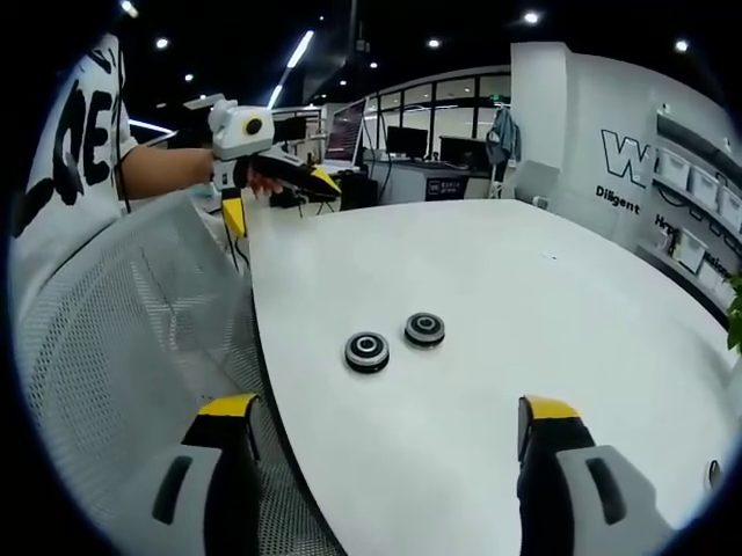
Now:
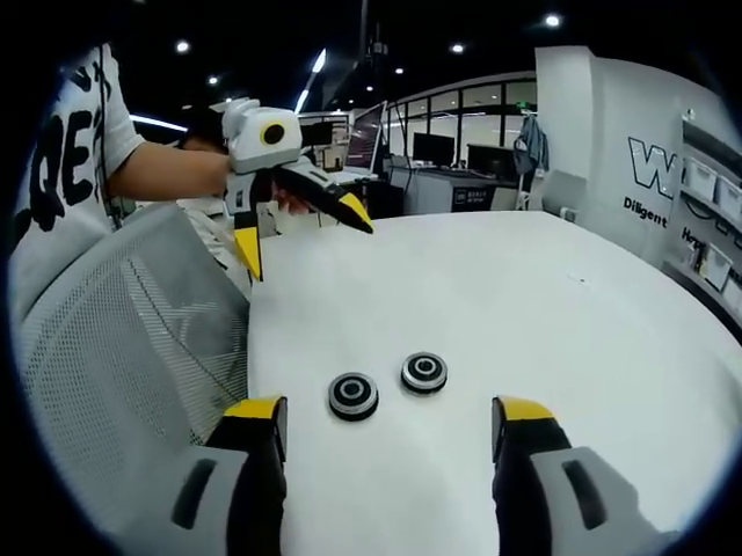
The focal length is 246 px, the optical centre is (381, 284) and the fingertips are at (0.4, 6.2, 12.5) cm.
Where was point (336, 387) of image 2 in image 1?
[352, 344]
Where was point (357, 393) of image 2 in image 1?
[372, 347]
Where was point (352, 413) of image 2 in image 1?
[368, 365]
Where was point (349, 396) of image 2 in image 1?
[365, 350]
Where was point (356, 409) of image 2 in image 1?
[371, 361]
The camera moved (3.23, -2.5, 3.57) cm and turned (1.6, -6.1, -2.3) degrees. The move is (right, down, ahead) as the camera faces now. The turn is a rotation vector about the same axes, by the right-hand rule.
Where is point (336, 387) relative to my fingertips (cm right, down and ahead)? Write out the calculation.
Match in image 1: (352, 344)
Lens distortion: small
Without the rotation = (352, 344) rotated by (-1.6, 6.1, 2.3) degrees = (376, 350)
Disparity in x = 376 - 336 = 40 px
Pixels from centre = 376 - 381 = -5 px
Depth = (focal length * move right - pixels from centre * move ahead) / disparity = (246 * 3.23 - (-5) * 3.57) / 40 = (794.58 - (-17.85)) / 40 = 812.43 / 40 = 20.3 cm
Right of the camera: about -4.0 cm
Down from the camera: about 9.2 cm
Offset = (right, down, depth) - fingertips = (-4.0, 9.2, 20.3) - (0.4, 6.2, 12.5) = (-4.4, 3.0, 7.8) cm
Between the fingers? no
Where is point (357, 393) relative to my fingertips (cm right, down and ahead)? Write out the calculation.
Match in image 1: (372, 347)
Lens distortion: small
Without the rotation = (372, 347) rotated by (-1.6, 6.1, 2.3) degrees = (396, 355)
Disparity in x = 396 - 357 = 39 px
Pixels from centre = 396 - 381 = 15 px
Depth = (focal length * move right - pixels from centre * move ahead) / disparity = (246 * 3.23 - 15 * 3.57) / 39 = (794.58 - 53.55) / 39 = 741.03 / 39 = 19.0 cm
Right of the camera: about -2.0 cm
Down from the camera: about 9.1 cm
Offset = (right, down, depth) - fingertips = (-2.0, 9.1, 19.0) - (0.4, 6.2, 12.5) = (-2.4, 2.9, 6.5) cm
Between the fingers? no
